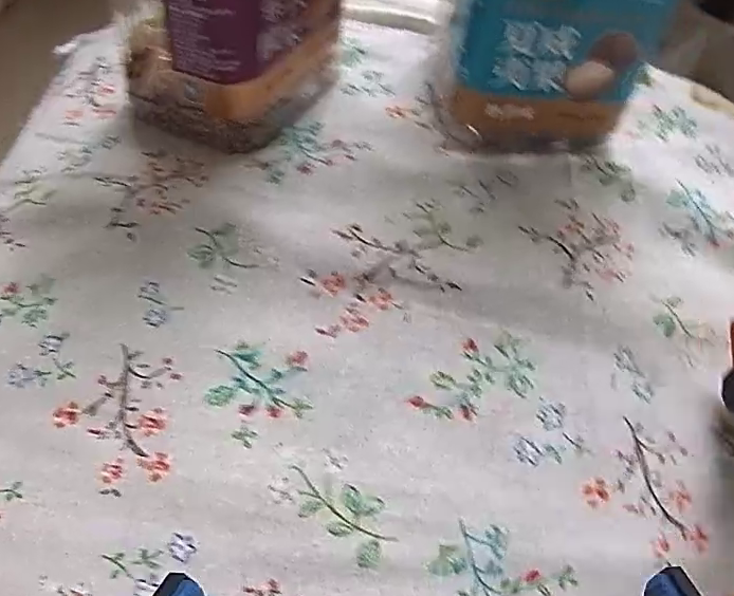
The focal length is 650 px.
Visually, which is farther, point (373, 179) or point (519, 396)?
point (373, 179)

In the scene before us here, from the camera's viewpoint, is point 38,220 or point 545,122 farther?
point 545,122

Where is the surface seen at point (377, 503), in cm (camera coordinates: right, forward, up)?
(0.3, 21.3, -6.9)

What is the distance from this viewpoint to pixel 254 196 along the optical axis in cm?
29.3

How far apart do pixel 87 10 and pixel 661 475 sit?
3.408ft

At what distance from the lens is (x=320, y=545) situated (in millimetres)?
204

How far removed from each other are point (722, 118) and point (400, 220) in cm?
23.9

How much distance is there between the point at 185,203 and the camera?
28.9cm

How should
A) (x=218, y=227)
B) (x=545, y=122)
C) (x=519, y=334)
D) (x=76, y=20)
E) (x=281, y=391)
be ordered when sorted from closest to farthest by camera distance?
(x=281, y=391)
(x=519, y=334)
(x=218, y=227)
(x=545, y=122)
(x=76, y=20)

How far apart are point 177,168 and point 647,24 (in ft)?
0.743

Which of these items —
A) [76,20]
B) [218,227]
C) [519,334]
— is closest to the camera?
[519,334]

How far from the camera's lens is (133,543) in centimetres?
20.0

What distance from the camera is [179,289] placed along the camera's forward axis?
0.263 m

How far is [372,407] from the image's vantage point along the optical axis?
0.235 meters

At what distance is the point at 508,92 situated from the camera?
0.291 metres

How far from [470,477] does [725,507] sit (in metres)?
0.106

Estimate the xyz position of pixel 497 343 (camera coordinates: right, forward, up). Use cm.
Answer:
(5.2, 25.6, -1.8)

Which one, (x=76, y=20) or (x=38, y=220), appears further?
(x=76, y=20)

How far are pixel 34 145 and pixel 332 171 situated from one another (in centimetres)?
16.6

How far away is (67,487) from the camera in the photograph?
210 millimetres

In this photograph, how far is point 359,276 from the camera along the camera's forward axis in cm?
26.9

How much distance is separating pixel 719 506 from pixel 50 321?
282mm

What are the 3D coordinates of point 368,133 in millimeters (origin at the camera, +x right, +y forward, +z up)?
(0, 321, 83)
